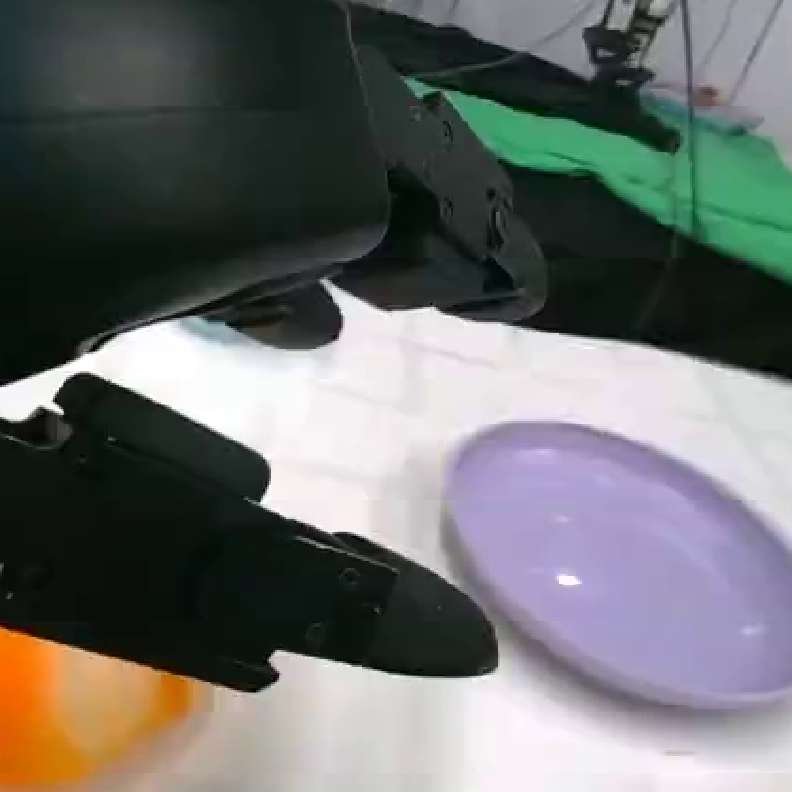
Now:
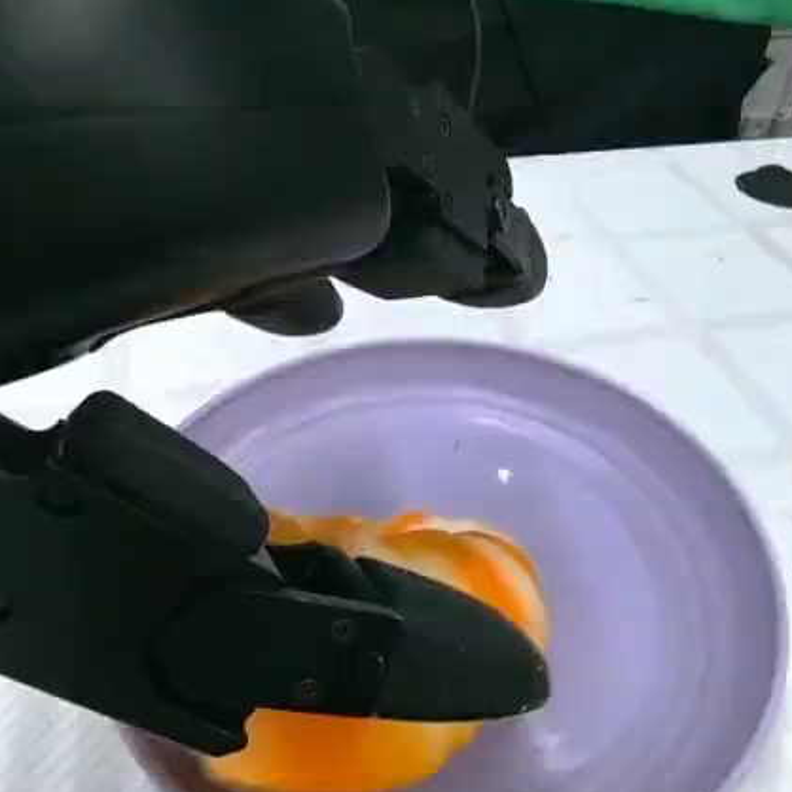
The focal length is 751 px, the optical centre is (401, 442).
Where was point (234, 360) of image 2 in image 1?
[487, 413]
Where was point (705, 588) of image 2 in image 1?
[776, 627]
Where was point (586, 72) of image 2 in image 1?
[738, 316]
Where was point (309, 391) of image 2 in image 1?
[550, 441]
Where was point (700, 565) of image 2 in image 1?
[774, 615]
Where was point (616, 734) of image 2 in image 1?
[710, 676]
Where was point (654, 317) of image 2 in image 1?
[763, 485]
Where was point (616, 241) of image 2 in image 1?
[744, 432]
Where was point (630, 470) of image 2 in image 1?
[738, 555]
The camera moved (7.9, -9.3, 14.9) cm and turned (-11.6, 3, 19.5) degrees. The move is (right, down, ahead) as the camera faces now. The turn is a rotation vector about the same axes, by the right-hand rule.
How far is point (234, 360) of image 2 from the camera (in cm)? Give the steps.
Match in image 1: (487, 413)
Lens distortion: small
Corrected for the turn = (487, 413) rotated by (11.6, -3, -19.5) degrees = (409, 239)
Shift in x = 409 − 234 = 175 px
Pixels from centre = 409 − 401 = 8 px
Depth = (focal length × move right − pixels from centre × move ahead) ÷ shift = (751 × 7.9 − 8 × 14.9) ÷ 175 = (5932.9 − 119.2) ÷ 175 = 5813.7 ÷ 175 = 33.2 cm
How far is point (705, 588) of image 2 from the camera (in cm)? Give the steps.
Match in image 1: (776, 627)
Lens distortion: small
Corrected for the turn = (776, 627) rotated by (11.6, -3, -19.5) degrees = (738, 349)
Shift in y = 349 − 588 = -239 px
Pixels from centre = 349 − 442 = -93 px
Depth = (focal length × move down − pixels from centre × move ahead) ÷ shift = (751 × (-9.3) − (-93) × 14.9) ÷ (-239) = (-6984.3 − (-1385.7)) ÷ (-239) = -5598.6 ÷ (-239) = 23.4 cm
